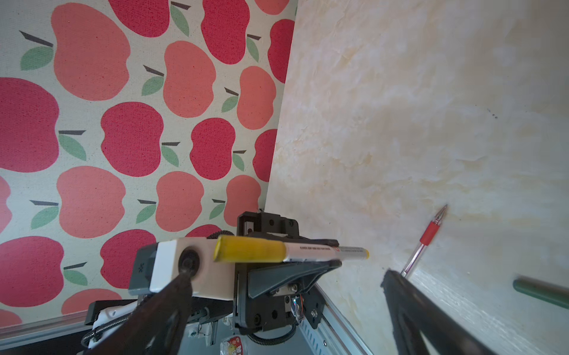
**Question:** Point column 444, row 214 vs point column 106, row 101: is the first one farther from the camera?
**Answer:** Nope

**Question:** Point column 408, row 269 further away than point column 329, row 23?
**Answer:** Nope

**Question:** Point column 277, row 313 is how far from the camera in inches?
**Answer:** 7.2

